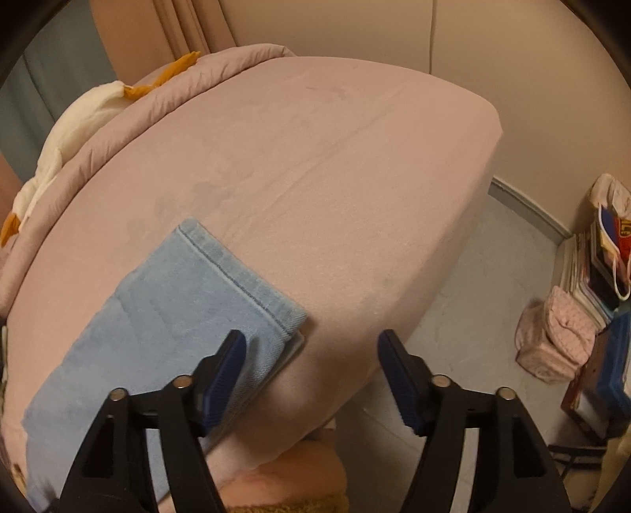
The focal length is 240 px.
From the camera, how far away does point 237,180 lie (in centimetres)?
21.9

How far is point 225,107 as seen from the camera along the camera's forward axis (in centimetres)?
35.0

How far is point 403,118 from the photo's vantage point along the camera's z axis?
243 millimetres

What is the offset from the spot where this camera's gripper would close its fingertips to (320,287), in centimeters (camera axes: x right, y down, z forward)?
(0.3, -2.5, 2.7)

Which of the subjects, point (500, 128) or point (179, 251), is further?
point (500, 128)

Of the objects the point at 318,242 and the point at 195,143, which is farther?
the point at 195,143

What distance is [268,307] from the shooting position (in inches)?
5.81

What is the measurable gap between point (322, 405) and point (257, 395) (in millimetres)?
39

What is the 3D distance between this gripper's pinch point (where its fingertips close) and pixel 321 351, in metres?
0.01

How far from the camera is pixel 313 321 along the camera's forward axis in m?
0.15

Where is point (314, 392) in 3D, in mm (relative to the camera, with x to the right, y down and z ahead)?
(0, 71, 129)

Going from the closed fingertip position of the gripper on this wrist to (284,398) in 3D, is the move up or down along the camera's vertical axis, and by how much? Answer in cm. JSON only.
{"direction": "down", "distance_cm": 3.8}

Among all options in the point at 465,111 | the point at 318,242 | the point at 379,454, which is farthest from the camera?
the point at 379,454

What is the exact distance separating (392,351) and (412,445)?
0.66 metres

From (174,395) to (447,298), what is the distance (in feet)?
2.40

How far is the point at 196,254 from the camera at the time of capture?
0.18 metres

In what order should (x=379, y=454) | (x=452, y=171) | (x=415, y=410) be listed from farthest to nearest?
(x=379, y=454) > (x=452, y=171) > (x=415, y=410)

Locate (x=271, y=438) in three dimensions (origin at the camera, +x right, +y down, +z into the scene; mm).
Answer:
(-25, 100, 119)

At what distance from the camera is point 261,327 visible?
142 millimetres

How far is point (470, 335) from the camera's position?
22.77 inches

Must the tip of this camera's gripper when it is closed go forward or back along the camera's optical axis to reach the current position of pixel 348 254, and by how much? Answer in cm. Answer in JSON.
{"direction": "forward", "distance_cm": 3.5}

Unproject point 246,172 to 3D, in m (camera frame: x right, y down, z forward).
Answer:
(-0.067, -0.097, 0.223)

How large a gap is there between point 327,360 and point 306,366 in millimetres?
13

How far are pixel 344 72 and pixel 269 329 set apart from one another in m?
0.47

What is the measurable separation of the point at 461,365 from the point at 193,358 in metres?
0.66

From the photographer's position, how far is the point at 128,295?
0.17m

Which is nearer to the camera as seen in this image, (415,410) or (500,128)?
(415,410)
